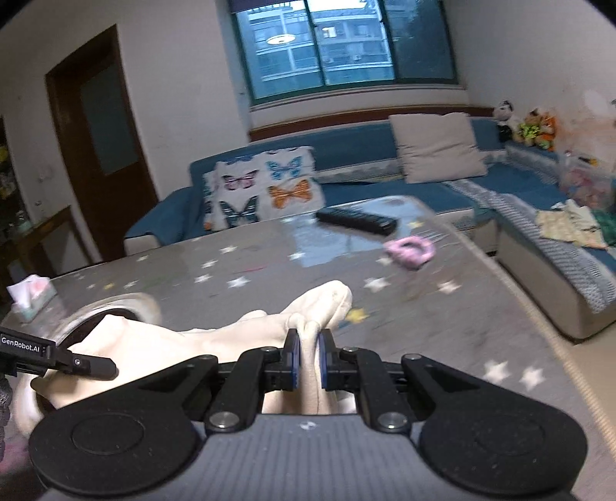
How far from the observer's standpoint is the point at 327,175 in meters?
1.743

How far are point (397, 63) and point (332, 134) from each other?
1.367 metres

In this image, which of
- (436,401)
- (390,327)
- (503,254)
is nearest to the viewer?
(436,401)

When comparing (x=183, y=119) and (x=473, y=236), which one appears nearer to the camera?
(x=473, y=236)

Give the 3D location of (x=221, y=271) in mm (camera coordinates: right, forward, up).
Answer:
(-138, 452, -7)

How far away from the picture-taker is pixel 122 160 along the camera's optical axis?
2.026m

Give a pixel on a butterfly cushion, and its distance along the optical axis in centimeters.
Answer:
[266, 189], 149.0 centimeters

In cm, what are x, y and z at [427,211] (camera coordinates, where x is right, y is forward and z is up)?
(22.2, 49.3, 10.3)

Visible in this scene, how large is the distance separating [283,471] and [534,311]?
1.063 feet

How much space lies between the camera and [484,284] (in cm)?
30.0

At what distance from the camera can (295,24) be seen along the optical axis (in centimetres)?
193.4

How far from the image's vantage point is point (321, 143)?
169.1cm

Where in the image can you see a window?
(345, 42)

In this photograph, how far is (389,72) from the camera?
218.5 cm

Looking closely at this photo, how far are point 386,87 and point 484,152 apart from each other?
106.6cm

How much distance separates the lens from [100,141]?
1918mm

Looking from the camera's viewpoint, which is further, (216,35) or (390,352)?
(216,35)

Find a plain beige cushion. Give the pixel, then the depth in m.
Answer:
[439,145], 1.586 m

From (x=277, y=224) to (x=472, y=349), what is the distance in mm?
434

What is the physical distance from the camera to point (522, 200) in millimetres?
1138
